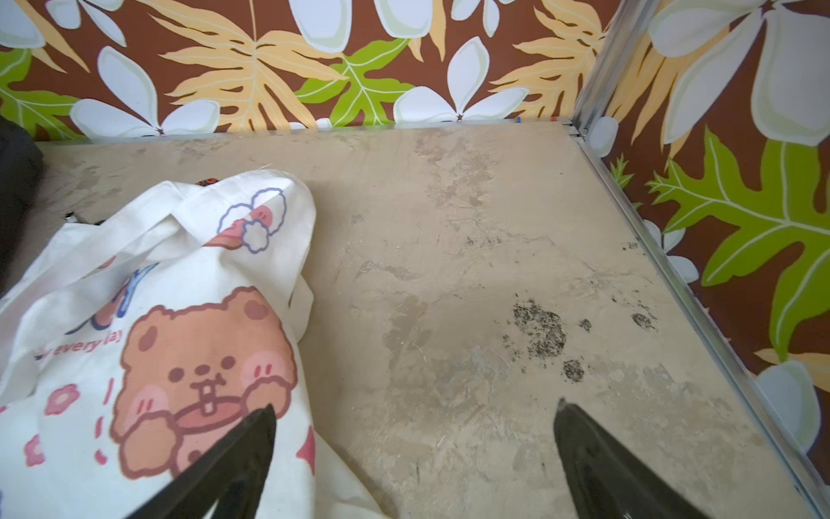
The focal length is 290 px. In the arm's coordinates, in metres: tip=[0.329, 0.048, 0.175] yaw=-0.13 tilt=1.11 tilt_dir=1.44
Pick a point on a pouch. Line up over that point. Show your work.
Pouch: pixel (157, 315)
Where the gripper would land: (414, 465)
Error right in the image ≈ -0.163 m
Error up in the image ≈ 0.067 m
Image right, in the arm's axes = (cos(yaw), sin(yaw)) = (cos(-0.13), sin(-0.13)) = (0.992, -0.130)
Image up, in the arm's axes = (-sin(yaw), cos(yaw)) = (0.130, 0.992)
Move = error right × image right + error up × image up = -0.163 × (0.992, -0.130) + 0.067 × (0.130, 0.992) = (-0.153, 0.088) m
New position = tip + move = (0.329, 0.048) + (-0.153, 0.088) = (0.176, 0.136) m
Length of the move = √((-0.153)² + 0.088²) = 0.177 m
Already lined up (within 0.02 m)? 0.177 ≥ 0.02, so no
